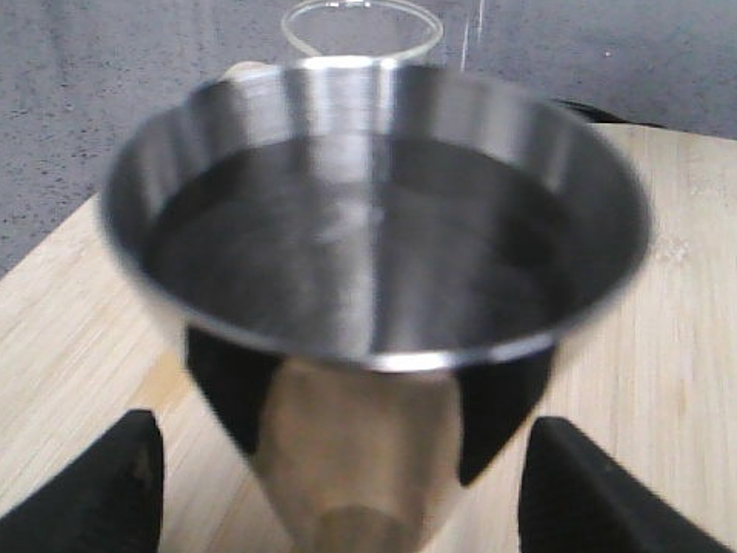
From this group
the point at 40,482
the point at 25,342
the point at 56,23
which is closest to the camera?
the point at 40,482

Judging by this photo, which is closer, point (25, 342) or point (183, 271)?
point (183, 271)

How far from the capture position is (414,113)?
8.3 centimetres

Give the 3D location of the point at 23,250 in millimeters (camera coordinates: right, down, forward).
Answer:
(-121, -9, 265)

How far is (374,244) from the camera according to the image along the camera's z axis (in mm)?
88

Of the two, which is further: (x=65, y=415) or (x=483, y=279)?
(x=65, y=415)

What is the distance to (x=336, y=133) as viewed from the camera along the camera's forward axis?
0.08m

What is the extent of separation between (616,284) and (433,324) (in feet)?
0.10

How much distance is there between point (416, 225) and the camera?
0.284 ft

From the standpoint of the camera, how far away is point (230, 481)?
0.18m

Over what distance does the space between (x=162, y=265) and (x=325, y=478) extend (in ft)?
0.08

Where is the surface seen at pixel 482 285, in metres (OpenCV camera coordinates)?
(0.013, 0.001, 0.085)

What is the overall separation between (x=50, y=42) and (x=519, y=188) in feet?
1.29

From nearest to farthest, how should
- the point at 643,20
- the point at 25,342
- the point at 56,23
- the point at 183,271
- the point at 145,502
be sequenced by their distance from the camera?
1. the point at 183,271
2. the point at 145,502
3. the point at 25,342
4. the point at 56,23
5. the point at 643,20

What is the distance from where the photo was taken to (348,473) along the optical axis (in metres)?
0.06

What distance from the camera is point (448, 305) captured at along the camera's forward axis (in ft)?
0.28

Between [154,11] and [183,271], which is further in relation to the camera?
[154,11]

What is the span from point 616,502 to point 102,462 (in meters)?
0.06

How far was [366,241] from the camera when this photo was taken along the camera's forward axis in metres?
0.09

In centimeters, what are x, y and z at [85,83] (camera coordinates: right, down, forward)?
(-13.9, -9.5, 36.8)

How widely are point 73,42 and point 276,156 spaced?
0.38 m

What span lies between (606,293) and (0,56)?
408 millimetres

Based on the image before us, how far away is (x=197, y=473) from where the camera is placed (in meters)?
0.18
